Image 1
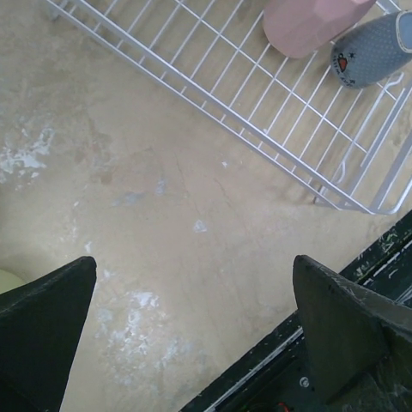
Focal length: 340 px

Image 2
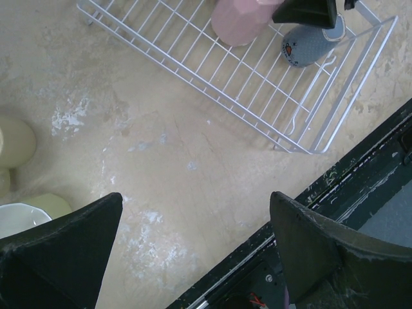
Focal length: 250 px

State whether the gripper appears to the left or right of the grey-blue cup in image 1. Left
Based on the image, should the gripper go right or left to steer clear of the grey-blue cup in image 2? Left
